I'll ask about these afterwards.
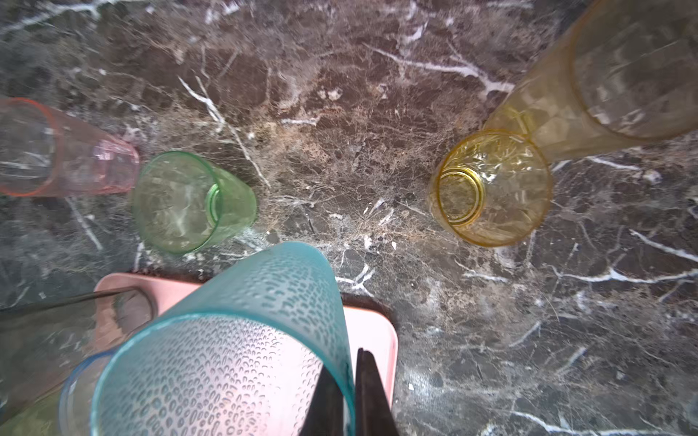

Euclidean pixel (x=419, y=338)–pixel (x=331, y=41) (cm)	33.8
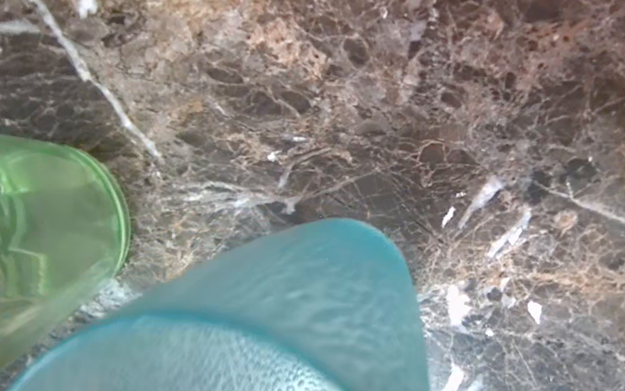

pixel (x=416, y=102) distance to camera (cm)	17.1
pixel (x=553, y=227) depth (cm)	16.3
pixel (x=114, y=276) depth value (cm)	21.7
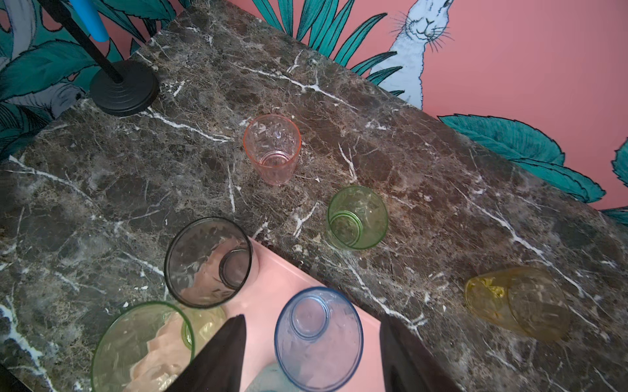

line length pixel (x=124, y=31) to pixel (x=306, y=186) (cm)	51.8
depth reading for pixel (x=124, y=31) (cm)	48.0
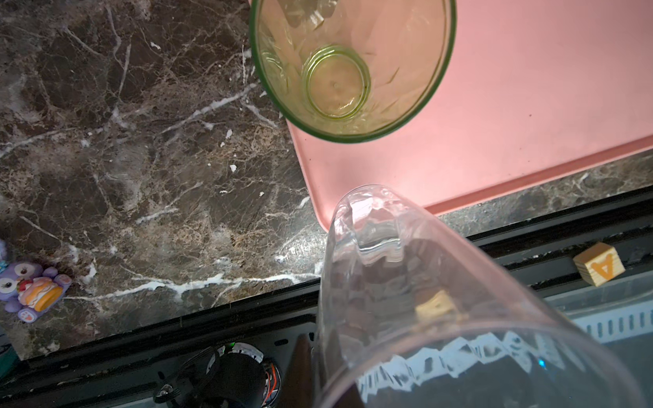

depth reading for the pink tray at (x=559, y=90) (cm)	24.7
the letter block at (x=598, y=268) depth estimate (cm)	27.6
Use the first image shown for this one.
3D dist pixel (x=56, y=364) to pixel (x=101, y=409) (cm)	21.4
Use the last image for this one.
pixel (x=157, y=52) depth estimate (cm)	23.3
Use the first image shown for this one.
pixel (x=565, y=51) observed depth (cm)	13.7
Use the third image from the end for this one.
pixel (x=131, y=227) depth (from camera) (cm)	21.2
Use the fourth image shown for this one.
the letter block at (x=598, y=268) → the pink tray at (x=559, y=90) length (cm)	16.9
